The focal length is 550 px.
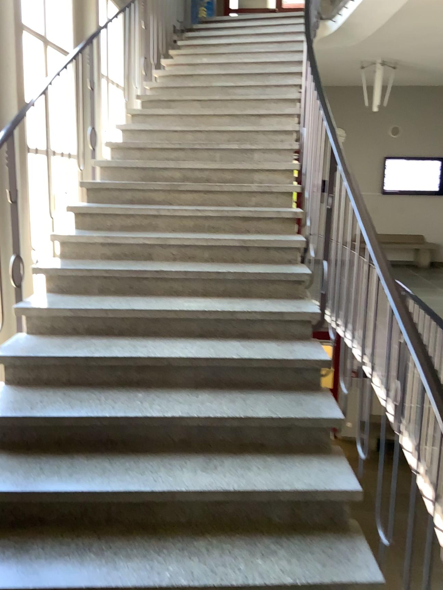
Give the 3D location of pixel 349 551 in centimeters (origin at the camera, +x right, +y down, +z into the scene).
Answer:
(46, 91, 199)

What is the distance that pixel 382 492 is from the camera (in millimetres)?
1894

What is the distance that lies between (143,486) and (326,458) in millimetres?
765

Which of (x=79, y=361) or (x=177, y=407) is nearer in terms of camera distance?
(x=177, y=407)

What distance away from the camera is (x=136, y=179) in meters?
4.21

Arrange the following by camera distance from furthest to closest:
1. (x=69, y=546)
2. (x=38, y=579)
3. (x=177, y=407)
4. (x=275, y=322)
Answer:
1. (x=275, y=322)
2. (x=177, y=407)
3. (x=69, y=546)
4. (x=38, y=579)

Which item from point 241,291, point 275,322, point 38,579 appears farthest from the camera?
point 241,291

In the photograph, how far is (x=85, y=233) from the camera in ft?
11.8

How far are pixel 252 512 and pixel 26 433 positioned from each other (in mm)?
1008

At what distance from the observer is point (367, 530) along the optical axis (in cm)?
202

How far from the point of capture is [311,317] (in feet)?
9.83

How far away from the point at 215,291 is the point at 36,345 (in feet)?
3.37

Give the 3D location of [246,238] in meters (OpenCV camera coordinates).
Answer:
(0.16, -0.37, 3.55)

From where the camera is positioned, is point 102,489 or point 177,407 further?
point 177,407

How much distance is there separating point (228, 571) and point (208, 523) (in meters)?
0.27

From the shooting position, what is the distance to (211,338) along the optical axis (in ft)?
9.26

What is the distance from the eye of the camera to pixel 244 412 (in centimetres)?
235

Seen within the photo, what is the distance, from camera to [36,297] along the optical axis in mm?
3077

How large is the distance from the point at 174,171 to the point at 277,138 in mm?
961

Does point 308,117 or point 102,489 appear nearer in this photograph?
point 102,489

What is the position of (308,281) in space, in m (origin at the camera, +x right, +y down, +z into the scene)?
(0.51, -0.08, 3.24)

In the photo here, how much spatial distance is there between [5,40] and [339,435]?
2988 mm

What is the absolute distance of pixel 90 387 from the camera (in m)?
2.56
